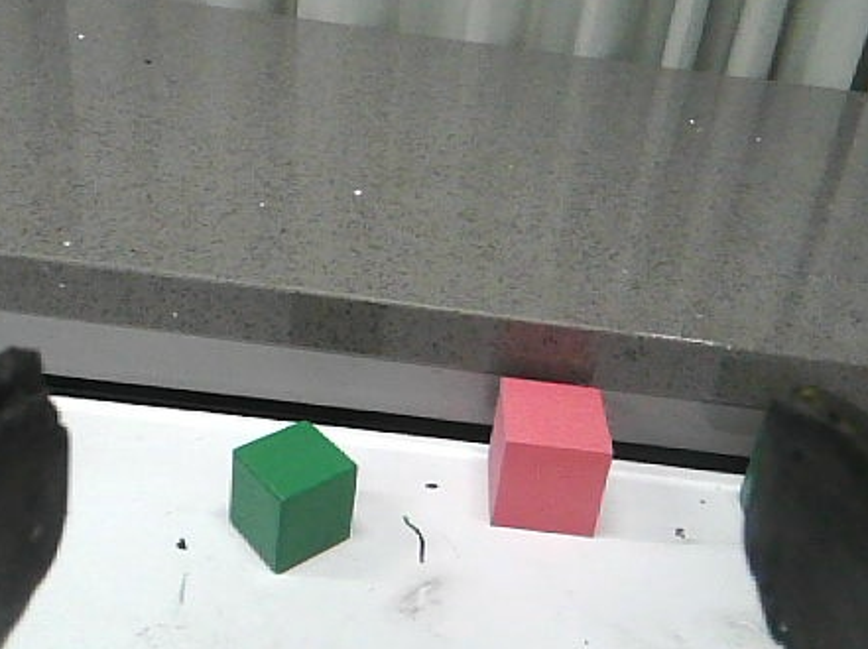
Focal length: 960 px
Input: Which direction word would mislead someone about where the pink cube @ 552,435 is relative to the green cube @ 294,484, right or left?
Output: left
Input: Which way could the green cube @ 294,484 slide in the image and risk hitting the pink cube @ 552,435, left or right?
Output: right
